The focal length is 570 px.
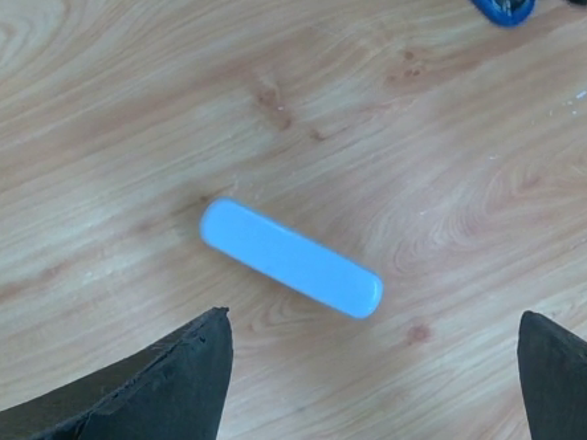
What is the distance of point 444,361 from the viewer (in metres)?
0.367

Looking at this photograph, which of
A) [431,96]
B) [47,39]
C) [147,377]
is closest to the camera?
[147,377]

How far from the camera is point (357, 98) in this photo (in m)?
0.356

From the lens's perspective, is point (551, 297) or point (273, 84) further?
point (551, 297)

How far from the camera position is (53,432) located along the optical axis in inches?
2.94

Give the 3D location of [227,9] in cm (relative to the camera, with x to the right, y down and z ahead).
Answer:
(-3.7, -12.1, 34.7)

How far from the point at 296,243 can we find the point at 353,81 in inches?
4.48

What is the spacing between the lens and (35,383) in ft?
1.115

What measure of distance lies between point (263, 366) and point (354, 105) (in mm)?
170

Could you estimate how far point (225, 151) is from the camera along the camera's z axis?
0.349 meters

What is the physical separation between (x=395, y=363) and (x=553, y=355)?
0.855 ft

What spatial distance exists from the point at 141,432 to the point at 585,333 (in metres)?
0.370

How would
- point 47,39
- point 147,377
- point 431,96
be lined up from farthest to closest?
point 431,96 → point 47,39 → point 147,377

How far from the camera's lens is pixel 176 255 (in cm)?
34.7

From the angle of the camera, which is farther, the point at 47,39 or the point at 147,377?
the point at 47,39

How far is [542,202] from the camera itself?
372mm

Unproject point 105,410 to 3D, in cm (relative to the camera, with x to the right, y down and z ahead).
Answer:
(-2.7, 2.7, 8.5)

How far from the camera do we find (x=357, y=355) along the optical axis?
0.360 metres

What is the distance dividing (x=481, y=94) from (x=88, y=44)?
235 mm

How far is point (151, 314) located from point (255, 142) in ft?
0.386

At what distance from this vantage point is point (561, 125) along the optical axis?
37.2 cm

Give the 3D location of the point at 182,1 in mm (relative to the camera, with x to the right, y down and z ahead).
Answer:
(-61, -123, 344)
